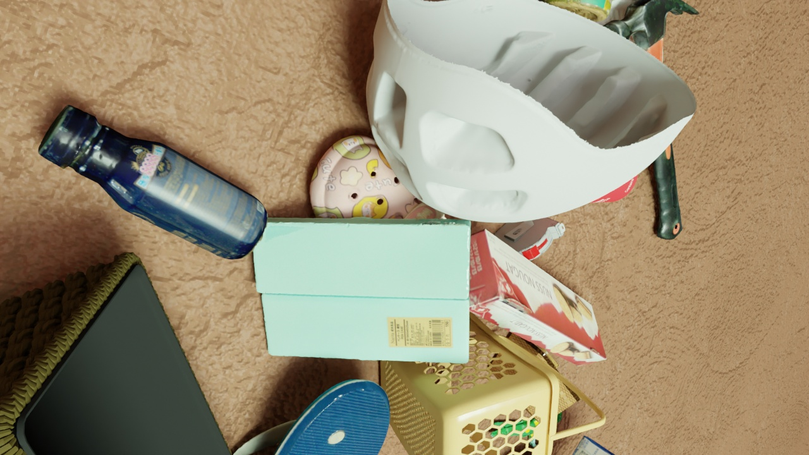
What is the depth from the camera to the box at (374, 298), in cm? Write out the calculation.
Opposite edges: (255, 285), (469, 289)
Actual span across the line of sight: about 18.6 cm
Apparent span = sqrt((469 - 255)^2 + (289 - 285)^2) = 214 px
Focal length: about 580 px
Depth = focal length * actual span / apparent span = 580 * 18.6 / 214 = 50.4 cm
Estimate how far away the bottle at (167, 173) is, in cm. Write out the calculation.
Opposite edges: (47, 130), (261, 236)
Actual span across the line of sight: about 17.7 cm
Apparent span = sqrt((261 - 47)^2 + (236 - 130)^2) = 239 px
Depth = focal length * actual span / apparent span = 580 * 17.7 / 239 = 43.0 cm
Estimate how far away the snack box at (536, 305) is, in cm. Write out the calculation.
Opposite edges: (469, 261), (604, 359)
Actual span across the line of sight: about 17.7 cm
Apparent span = sqrt((604 - 469)^2 + (359 - 261)^2) = 167 px
Depth = focal length * actual span / apparent span = 580 * 17.7 / 167 = 61.5 cm
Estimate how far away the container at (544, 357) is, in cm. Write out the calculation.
Opposite edges: (500, 328), (562, 418)
Actual span across the line of sight: about 13.1 cm
Apparent span = sqrt((562 - 500)^2 + (418 - 328)^2) = 109 px
Depth = focal length * actual span / apparent span = 580 * 13.1 / 109 = 69.7 cm
